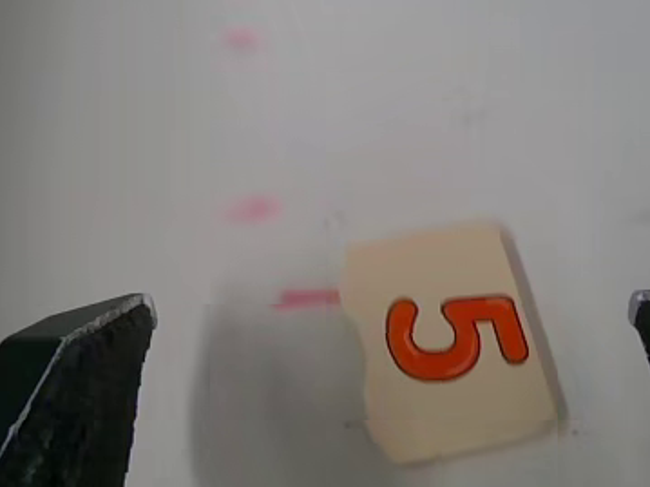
Let me know the depth of the tile. I need it in m.
0.111 m
0.04 m wide hole, the tile pass or not
Write 1 for yes and 0 for no.
1
